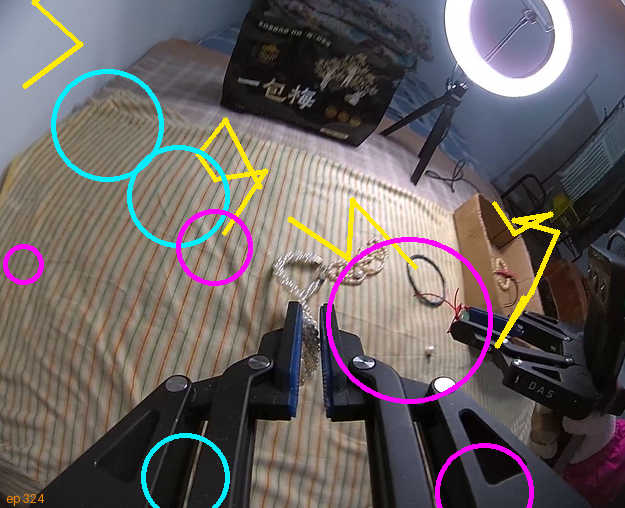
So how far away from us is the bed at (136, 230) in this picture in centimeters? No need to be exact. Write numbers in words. nineteen centimetres
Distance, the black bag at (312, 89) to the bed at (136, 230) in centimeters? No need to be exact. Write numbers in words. twenty-nine centimetres
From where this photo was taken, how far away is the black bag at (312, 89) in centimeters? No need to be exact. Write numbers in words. thirty-two centimetres
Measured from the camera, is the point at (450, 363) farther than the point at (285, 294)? yes
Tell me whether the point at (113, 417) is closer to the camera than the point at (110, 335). yes
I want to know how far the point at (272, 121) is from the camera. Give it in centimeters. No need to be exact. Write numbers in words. thirty-five centimetres
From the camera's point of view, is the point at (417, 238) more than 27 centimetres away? yes
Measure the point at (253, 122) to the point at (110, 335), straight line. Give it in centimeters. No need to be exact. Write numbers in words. thirty-one centimetres
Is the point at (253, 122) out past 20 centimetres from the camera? yes
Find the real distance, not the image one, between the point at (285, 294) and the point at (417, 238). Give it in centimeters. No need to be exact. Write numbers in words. twenty-two centimetres
